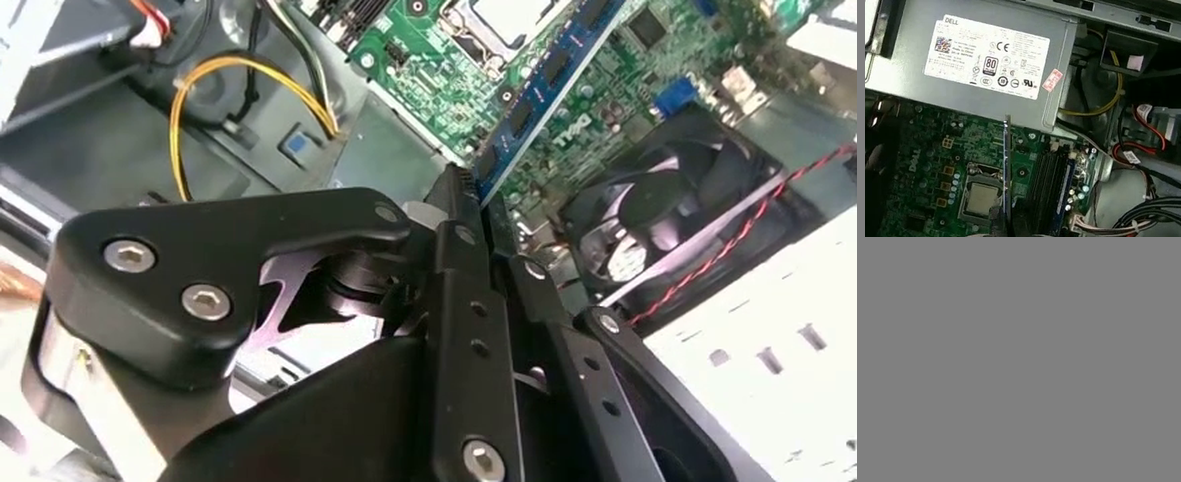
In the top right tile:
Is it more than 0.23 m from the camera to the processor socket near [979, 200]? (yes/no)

Yes.

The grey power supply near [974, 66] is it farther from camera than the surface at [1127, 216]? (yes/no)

No.

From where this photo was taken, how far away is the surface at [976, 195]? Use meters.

The range from the camera to the surface at [976, 195] is 0.342 m.

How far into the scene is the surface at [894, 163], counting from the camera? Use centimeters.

The distance between the lens and the surface at [894, 163] is 28.4 cm.

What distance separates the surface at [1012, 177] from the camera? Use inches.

The distance from the camera to the surface at [1012, 177] is 14.1 in.

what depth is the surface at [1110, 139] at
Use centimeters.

The surface at [1110, 139] has a depth from the camera of 36.9 cm.

